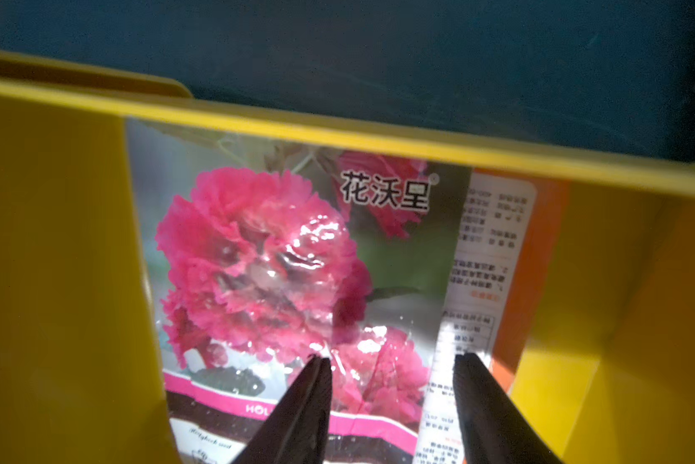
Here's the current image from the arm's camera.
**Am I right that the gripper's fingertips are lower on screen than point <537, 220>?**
Yes.

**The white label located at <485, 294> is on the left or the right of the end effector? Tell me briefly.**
I'm going with right.

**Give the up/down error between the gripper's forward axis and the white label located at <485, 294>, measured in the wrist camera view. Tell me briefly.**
Around 2.4cm up, I think.

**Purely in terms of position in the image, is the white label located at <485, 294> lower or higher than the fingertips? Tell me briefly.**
In the image, the white label located at <485, 294> appears higher than the fingertips.

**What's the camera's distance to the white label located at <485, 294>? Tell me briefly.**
The white label located at <485, 294> sits about 9.5cm away.

